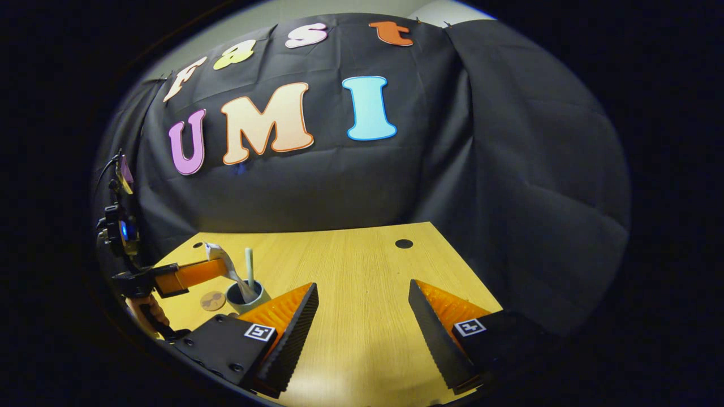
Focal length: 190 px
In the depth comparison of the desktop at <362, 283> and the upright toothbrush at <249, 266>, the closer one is the upright toothbrush.
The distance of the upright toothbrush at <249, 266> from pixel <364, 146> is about 0.534 metres.
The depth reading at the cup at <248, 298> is 0.216 metres.
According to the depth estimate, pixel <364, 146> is 0.598 metres from the camera.
